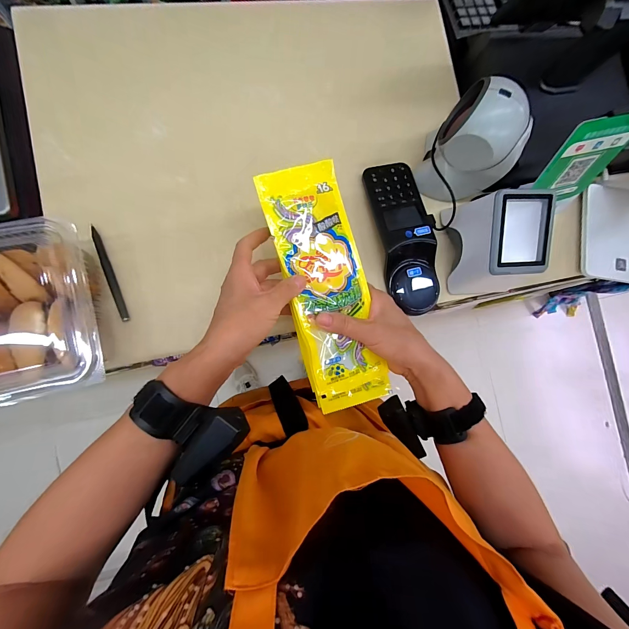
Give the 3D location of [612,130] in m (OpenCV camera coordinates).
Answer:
(0.361, -0.223, 0.370)

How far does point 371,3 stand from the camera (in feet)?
1.595

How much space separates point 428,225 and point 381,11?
0.368 m

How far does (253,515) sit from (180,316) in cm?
29.8

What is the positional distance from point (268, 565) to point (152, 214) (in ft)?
1.328

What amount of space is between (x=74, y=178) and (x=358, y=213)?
1.229 feet

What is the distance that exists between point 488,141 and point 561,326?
1.524 metres

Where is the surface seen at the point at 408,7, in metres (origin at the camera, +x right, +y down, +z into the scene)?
(0.152, -0.495, 0.494)

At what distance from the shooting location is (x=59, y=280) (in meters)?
0.313

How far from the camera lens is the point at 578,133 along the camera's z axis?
0.360 metres

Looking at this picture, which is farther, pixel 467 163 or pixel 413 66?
pixel 413 66

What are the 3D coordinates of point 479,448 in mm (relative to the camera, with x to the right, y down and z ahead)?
(166, 134, 307)

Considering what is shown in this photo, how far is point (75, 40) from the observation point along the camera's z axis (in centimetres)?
40.7

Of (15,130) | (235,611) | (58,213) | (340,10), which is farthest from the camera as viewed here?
(340,10)

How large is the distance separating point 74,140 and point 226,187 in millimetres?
193

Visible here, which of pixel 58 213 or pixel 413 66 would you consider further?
pixel 413 66

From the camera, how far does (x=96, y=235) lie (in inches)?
15.41

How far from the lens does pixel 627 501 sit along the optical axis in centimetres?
141.6

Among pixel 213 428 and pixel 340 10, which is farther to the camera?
pixel 340 10

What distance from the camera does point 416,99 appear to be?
476 millimetres

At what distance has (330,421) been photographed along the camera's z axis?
1.274 ft

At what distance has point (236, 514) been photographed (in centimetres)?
20.6

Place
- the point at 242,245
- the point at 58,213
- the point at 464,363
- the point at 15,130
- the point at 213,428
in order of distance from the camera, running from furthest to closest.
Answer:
the point at 464,363 > the point at 15,130 > the point at 58,213 > the point at 242,245 > the point at 213,428
